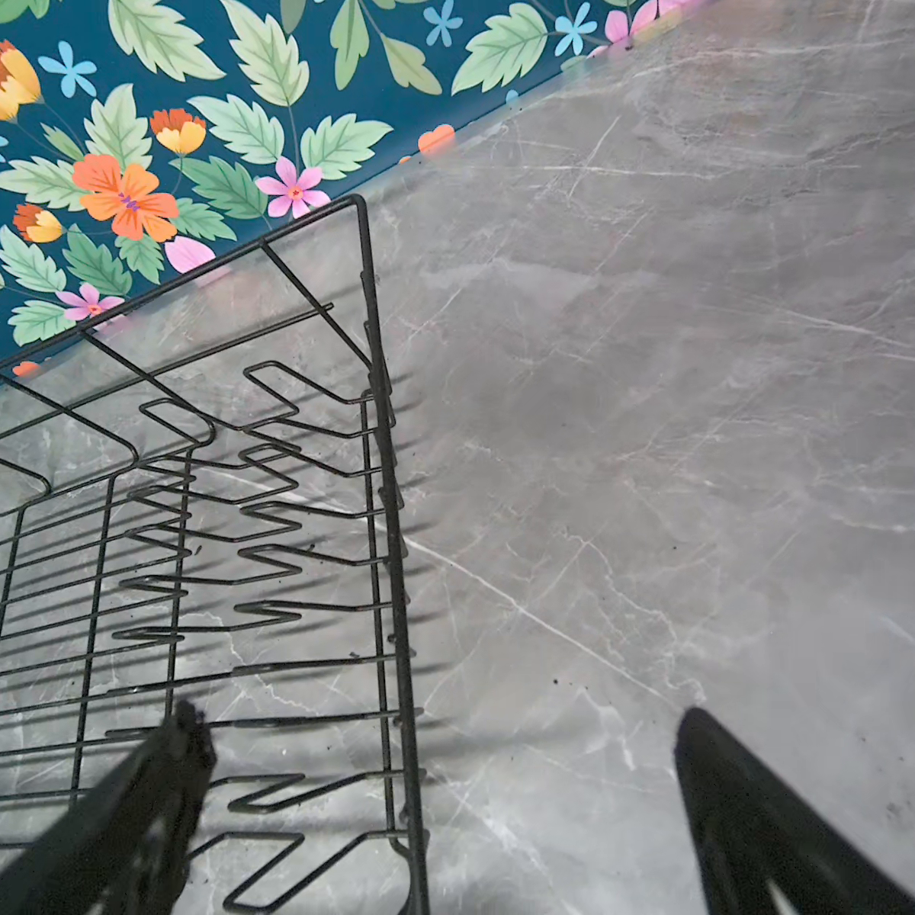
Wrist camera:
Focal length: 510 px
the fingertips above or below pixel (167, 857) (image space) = above
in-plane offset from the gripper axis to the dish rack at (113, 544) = 10.0 in left, then 6.6 in down
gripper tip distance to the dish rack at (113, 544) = 16.1 in
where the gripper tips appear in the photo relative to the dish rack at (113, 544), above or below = below
